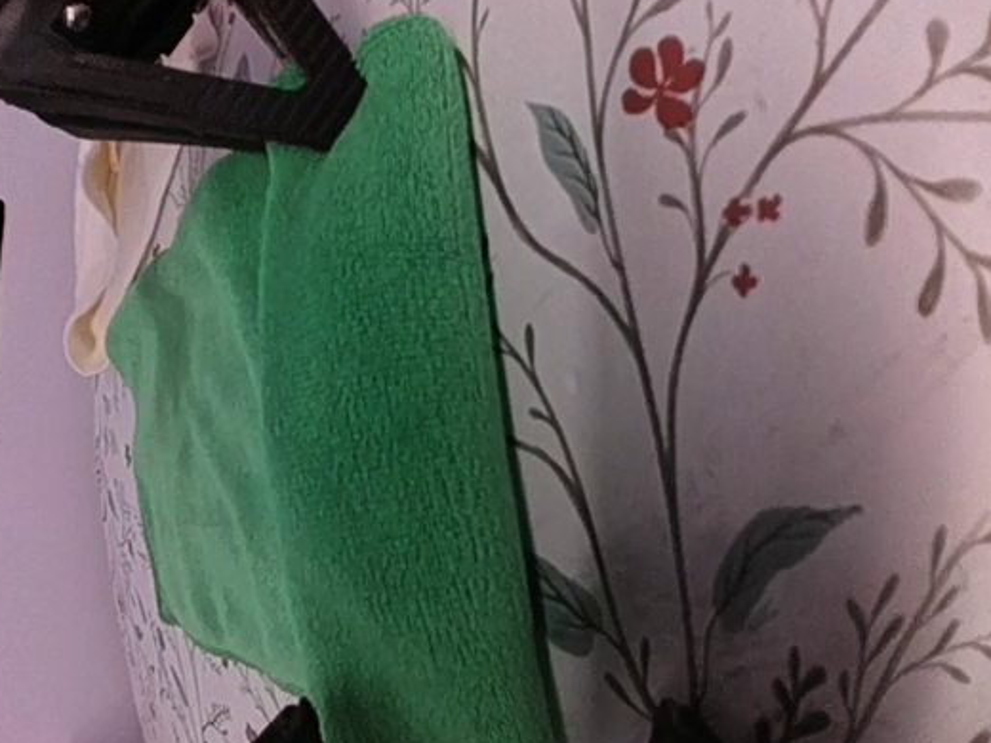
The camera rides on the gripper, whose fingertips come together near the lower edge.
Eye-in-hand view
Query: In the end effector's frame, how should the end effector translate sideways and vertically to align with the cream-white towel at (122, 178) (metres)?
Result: 0.229 metres to the left, 0.068 metres up.
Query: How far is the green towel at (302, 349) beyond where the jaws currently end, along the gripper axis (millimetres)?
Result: Roughly 44 millimetres.
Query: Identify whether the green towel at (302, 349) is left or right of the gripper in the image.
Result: Left.
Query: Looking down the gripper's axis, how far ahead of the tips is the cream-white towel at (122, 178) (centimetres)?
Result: Roughly 31.4 centimetres.
